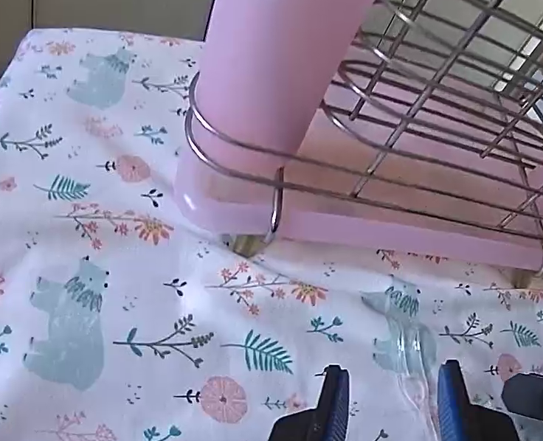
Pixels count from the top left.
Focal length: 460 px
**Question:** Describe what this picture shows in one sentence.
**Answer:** A pink dish rack with metal wires and a pink holder stands on a white cloth printed with bears and flowers, with a clear plastic fork lying in front of it near dark gripper fingers.

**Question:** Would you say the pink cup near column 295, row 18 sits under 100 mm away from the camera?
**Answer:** Nope.

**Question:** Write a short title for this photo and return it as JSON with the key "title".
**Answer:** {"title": "Pink Dish Rack and Clear Fork on a Patterned Cloth"}

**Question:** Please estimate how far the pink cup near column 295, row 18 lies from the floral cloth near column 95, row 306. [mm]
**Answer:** 148 mm.

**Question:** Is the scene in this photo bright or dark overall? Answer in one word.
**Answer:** Bright

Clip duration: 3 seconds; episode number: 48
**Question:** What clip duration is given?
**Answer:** The clip duration is 3 seconds.

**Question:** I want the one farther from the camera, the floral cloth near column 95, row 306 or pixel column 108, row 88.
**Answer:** Pixel column 108, row 88.

